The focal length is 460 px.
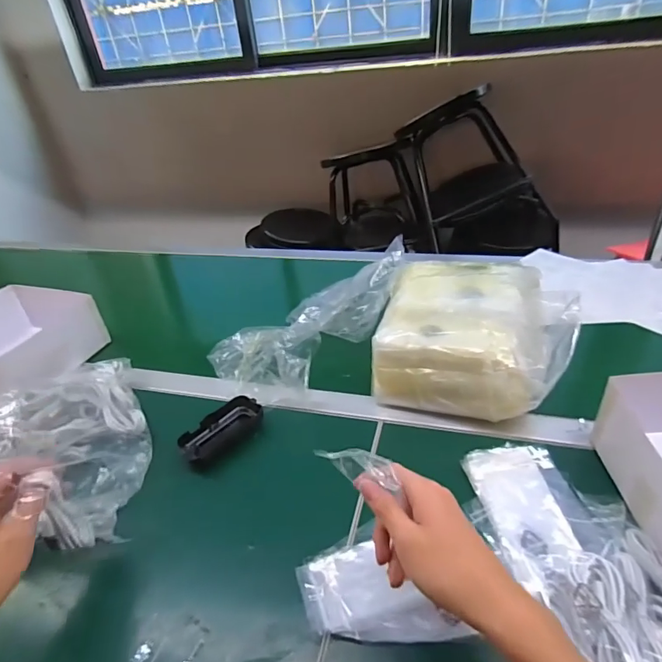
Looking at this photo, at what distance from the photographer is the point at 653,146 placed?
176.1 cm

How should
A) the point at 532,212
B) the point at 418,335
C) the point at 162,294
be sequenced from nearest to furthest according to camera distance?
1. the point at 418,335
2. the point at 532,212
3. the point at 162,294

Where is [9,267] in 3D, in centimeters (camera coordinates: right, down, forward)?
(-128.3, -25.2, 181.7)

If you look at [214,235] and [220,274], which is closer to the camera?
[220,274]

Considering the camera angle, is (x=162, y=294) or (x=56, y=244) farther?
(x=162, y=294)

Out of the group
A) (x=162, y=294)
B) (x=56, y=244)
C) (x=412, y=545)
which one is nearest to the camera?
(x=412, y=545)

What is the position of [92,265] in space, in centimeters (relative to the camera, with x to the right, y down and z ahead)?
(-113.2, -30.9, 216.5)

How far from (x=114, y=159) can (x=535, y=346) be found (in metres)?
2.207

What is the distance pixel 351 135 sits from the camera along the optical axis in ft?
7.940

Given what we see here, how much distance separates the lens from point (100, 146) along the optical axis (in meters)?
2.082

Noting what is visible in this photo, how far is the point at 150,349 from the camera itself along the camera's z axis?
2.454m

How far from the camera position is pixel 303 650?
0.393m

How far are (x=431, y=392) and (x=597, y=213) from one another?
2019mm

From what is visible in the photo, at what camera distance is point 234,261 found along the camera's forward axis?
90.65 inches

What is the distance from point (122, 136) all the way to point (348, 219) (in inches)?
46.16

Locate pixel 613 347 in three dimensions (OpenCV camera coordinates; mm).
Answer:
(713, 42, 1152)

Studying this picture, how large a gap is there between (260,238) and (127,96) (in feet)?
3.072

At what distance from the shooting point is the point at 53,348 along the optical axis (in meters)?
0.718

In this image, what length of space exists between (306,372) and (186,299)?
1.969 meters

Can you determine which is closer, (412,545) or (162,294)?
(412,545)

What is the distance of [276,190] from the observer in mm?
2528

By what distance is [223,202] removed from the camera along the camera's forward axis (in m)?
2.492

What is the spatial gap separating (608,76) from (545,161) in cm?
45.1
